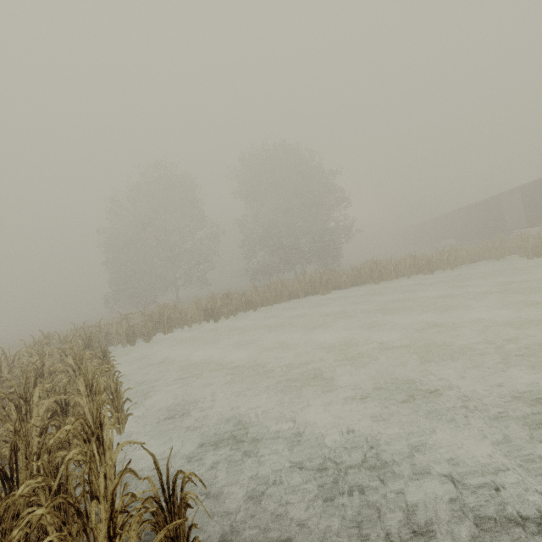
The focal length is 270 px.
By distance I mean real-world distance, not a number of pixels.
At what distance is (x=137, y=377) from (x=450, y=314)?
12.4 m

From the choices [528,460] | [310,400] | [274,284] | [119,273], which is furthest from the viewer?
[119,273]

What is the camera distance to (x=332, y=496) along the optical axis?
3428 millimetres

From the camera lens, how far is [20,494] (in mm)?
2092

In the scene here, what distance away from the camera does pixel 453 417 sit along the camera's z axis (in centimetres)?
456

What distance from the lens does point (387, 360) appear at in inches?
297

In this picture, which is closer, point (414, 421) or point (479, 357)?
point (414, 421)

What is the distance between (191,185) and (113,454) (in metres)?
33.3

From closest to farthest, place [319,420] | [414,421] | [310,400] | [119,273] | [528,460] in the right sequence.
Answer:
1. [528,460]
2. [414,421]
3. [319,420]
4. [310,400]
5. [119,273]

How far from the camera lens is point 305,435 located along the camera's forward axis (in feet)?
15.6

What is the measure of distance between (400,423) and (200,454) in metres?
3.52

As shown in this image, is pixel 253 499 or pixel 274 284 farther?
pixel 274 284

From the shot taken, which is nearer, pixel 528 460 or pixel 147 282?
pixel 528 460

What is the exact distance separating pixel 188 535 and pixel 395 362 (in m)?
6.36

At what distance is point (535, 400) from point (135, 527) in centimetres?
613

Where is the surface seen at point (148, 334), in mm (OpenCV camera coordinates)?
(-7080, 3699, 15680)

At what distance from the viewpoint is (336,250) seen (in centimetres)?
3178

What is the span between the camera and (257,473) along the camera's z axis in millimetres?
4043

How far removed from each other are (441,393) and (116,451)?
5.64 metres

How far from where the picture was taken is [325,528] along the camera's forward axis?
3.02 meters

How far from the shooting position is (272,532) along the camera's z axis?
309 cm

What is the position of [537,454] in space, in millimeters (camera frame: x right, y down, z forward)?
(3463, 2384, 3523)
